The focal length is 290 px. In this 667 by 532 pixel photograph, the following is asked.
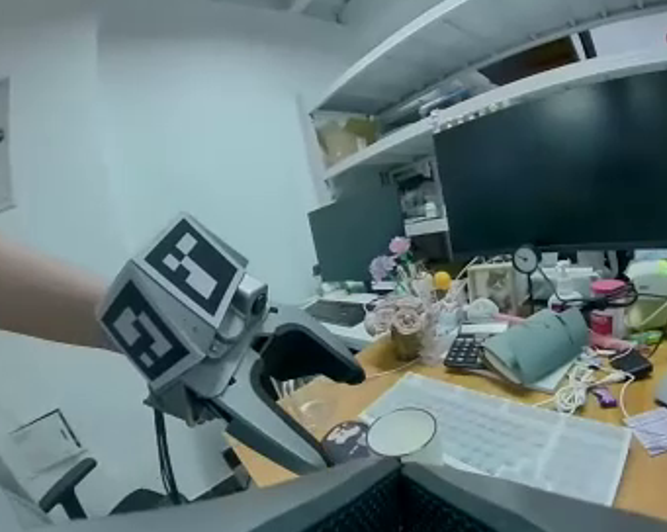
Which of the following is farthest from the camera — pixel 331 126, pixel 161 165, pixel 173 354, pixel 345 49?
pixel 345 49

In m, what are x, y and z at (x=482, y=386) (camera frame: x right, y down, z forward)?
(0.259, 0.211, 0.445)

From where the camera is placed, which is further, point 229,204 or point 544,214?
point 229,204

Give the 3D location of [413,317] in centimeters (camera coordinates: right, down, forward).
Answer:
(16.4, 10.6, 58.6)

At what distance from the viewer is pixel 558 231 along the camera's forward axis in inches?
21.02

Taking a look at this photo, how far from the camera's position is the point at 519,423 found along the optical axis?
0.959 ft

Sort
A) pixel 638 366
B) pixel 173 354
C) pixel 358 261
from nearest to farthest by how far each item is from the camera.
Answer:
pixel 173 354
pixel 638 366
pixel 358 261

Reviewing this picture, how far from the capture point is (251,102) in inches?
64.54

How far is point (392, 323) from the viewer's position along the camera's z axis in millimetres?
592

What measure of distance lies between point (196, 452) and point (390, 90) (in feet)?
7.32

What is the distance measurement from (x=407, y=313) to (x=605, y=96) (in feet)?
2.01

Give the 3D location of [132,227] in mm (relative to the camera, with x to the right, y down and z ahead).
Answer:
(-935, -198, 1311)

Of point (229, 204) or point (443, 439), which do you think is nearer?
point (443, 439)

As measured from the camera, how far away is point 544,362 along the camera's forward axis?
1.238ft

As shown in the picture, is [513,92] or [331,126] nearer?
[513,92]

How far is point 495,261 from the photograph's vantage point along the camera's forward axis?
2.219 feet

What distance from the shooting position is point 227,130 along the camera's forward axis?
1.57 meters

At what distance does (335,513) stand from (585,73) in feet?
3.56

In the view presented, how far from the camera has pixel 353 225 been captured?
1241 millimetres

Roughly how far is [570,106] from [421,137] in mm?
805

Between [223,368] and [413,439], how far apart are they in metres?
0.20

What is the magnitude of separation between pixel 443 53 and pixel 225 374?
164.5cm

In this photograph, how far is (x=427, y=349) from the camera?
609mm
